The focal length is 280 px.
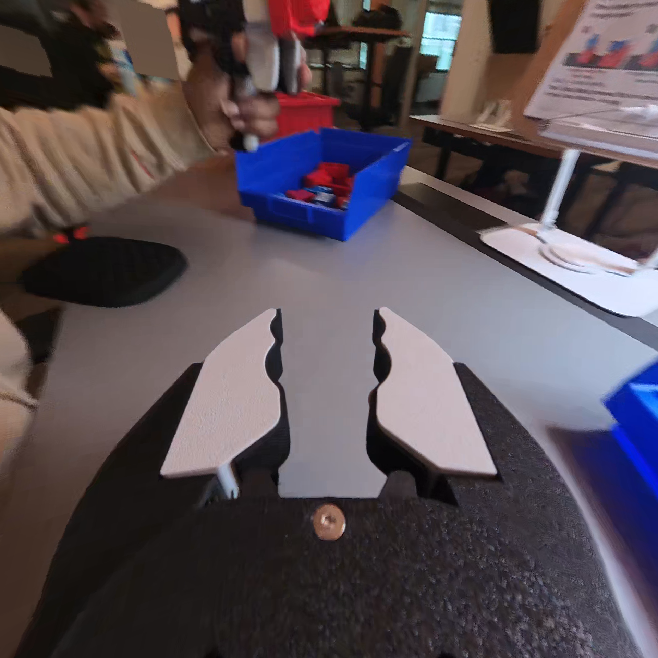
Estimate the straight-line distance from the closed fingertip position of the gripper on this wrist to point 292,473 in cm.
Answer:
12.6

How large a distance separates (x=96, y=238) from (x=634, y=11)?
694 mm

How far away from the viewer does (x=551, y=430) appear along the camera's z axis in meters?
0.224

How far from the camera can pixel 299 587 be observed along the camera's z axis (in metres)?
0.042

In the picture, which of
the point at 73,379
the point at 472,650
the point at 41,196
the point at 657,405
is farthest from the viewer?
the point at 41,196

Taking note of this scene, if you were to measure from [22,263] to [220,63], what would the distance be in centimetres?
83.1

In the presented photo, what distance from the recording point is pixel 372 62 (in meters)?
2.731

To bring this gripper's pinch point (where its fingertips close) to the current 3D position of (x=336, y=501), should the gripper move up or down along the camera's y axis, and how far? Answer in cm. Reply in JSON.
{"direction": "down", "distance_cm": 4.1}

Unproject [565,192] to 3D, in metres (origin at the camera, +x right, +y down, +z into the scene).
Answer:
(1.383, -0.797, 1.611)

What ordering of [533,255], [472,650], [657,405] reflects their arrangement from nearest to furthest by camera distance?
[472,650], [657,405], [533,255]

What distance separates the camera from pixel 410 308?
13.06 inches

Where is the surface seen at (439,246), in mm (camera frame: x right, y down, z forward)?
(178, -134, 446)

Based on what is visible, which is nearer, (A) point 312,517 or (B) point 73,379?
(A) point 312,517

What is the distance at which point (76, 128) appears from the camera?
0.287m

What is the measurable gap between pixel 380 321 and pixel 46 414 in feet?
0.921

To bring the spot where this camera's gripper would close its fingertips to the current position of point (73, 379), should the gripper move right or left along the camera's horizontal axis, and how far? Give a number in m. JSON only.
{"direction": "left", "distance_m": 0.228}

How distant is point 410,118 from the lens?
6.649ft

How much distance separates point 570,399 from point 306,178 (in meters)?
0.559

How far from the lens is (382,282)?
0.369 meters

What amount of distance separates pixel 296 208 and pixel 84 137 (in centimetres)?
25.0

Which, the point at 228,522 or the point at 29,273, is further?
the point at 29,273

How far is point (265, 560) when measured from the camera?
0.045 m

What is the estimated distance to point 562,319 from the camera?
1.058 feet

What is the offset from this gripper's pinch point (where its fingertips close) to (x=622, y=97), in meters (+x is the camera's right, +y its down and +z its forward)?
(0.321, -0.245, 0.157)

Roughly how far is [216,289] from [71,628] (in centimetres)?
33.9

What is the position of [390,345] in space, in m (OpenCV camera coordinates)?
(0.022, 0.006, 0.101)

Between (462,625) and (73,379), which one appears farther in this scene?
(73,379)
